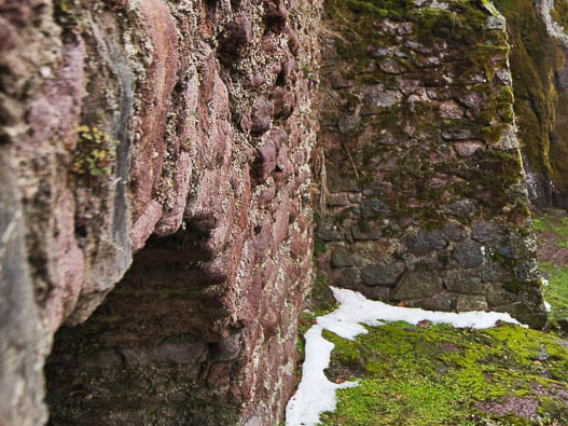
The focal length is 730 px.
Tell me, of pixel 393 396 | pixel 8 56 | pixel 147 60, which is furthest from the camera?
pixel 393 396

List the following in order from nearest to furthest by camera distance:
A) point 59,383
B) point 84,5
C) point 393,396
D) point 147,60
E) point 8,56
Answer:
point 8,56, point 84,5, point 147,60, point 59,383, point 393,396

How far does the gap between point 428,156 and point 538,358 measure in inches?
65.5

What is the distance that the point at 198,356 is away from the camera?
2.44 m

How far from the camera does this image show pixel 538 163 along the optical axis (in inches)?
380

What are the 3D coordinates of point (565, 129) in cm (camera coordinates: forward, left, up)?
(992, -388, 115)

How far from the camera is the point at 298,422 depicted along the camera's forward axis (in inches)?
134

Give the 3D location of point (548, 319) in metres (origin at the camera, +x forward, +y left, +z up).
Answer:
(5.70, -2.07, -0.83)

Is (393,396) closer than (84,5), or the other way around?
(84,5)

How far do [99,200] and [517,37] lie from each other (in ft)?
31.7

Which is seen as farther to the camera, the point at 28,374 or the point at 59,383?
the point at 59,383

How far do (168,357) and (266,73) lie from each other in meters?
1.08

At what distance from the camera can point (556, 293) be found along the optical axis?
682cm

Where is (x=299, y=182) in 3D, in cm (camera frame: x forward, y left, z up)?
(420, -9, 18)

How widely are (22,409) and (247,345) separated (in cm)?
171

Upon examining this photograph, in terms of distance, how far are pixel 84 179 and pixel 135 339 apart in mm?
1397

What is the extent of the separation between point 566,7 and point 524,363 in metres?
7.27

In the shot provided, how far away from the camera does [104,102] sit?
1.09 m

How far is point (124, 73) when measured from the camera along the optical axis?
115 cm

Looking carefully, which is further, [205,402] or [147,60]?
[205,402]

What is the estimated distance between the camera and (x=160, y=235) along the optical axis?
168 cm

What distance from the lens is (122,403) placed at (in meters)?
2.50

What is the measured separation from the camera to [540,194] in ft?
31.9
